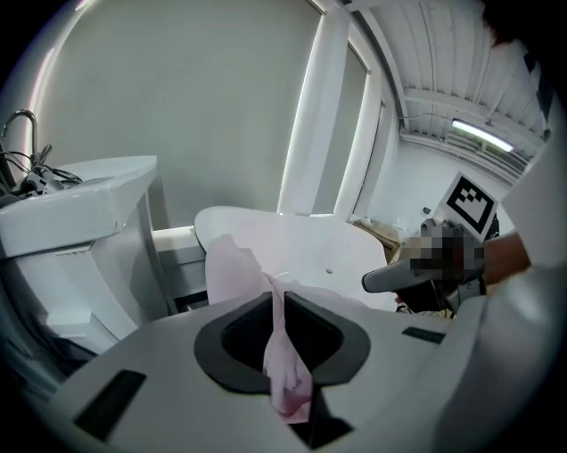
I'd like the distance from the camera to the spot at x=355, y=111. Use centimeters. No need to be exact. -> 115
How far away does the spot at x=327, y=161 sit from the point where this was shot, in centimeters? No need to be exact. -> 120
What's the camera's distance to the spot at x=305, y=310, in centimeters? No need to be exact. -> 8
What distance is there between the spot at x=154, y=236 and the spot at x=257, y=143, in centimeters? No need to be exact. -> 76
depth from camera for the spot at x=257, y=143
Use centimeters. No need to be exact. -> 73
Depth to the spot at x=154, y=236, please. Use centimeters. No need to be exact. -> 50
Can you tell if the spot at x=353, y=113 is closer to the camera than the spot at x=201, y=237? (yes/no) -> No.
